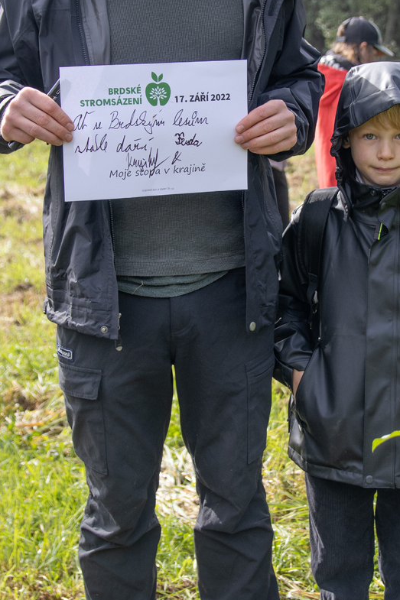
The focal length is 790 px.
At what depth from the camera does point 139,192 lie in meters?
1.89

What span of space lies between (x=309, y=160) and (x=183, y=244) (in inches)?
412

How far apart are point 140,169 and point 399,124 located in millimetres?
700

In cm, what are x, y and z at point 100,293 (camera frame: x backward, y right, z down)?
(-190, -23, -2)

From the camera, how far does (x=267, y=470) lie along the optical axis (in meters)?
3.43

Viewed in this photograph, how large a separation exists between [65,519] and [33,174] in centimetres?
988

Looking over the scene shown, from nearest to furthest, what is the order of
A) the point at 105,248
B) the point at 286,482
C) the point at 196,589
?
the point at 105,248 → the point at 196,589 → the point at 286,482

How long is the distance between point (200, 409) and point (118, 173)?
65 cm

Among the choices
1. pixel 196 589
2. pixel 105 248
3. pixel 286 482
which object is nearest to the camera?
pixel 105 248

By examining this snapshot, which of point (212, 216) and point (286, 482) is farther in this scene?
point (286, 482)

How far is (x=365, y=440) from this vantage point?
198 centimetres

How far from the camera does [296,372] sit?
6.92 feet

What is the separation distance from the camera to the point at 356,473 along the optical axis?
2.00m

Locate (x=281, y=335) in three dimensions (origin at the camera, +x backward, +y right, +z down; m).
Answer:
(-2.16, 0.22, 0.09)

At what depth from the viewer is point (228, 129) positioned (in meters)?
1.91

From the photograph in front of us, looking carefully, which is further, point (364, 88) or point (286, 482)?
point (286, 482)

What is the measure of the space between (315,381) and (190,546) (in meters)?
1.24

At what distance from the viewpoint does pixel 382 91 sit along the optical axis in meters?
1.96

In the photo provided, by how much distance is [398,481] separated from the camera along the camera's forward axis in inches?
77.1

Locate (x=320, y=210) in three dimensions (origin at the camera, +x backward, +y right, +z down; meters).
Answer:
(-2.13, 0.33, -0.24)

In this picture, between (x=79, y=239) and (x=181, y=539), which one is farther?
(x=181, y=539)

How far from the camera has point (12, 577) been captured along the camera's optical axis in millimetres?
2915

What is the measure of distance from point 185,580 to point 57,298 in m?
1.31
